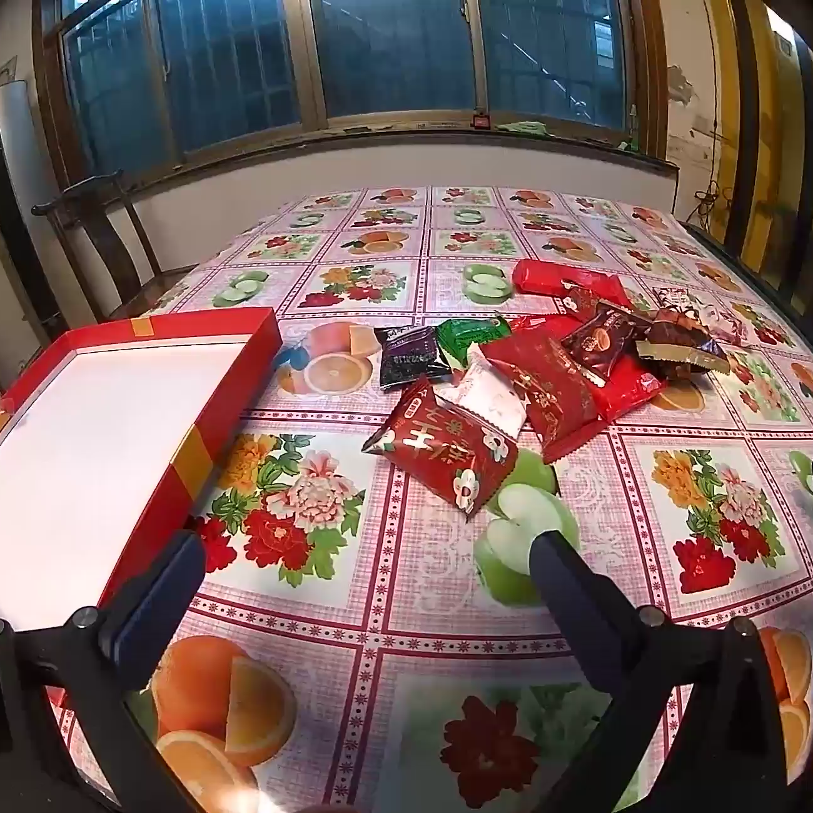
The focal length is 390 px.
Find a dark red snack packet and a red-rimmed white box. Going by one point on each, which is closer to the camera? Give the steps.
Dark red snack packet: pixel (463, 458), depth ≈ 16.0 cm
Red-rimmed white box: pixel (94, 458), depth ≈ 19.9 cm
Comparison: 16.0 < 19.9
Answer: dark red snack packet
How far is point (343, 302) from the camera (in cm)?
31.6
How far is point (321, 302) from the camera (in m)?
0.323
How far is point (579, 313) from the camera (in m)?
0.242
